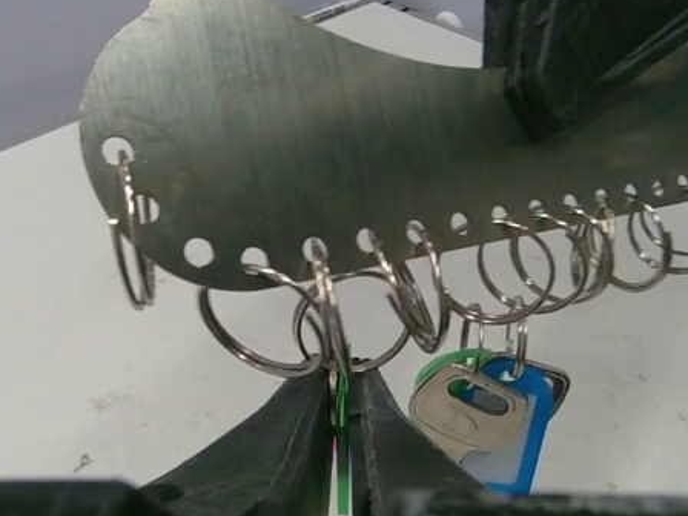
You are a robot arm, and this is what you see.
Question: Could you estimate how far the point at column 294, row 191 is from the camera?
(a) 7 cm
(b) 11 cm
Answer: b

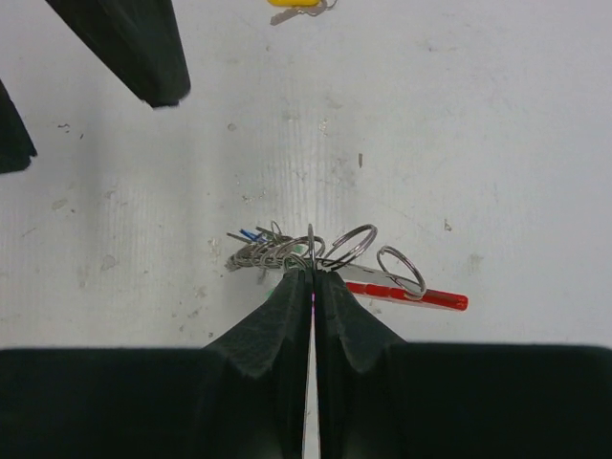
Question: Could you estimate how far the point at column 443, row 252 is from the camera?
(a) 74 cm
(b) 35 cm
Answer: b

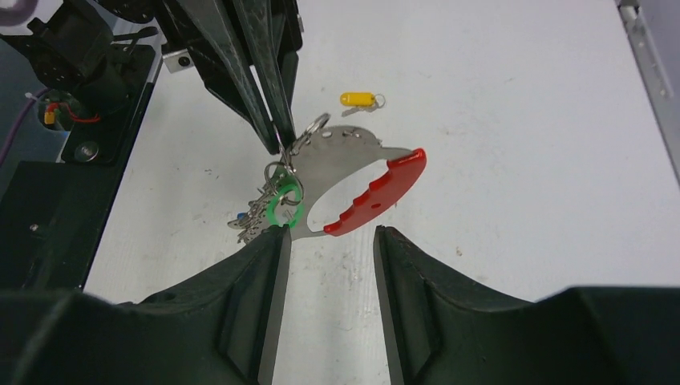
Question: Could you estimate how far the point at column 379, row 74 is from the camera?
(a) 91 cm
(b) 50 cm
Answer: b

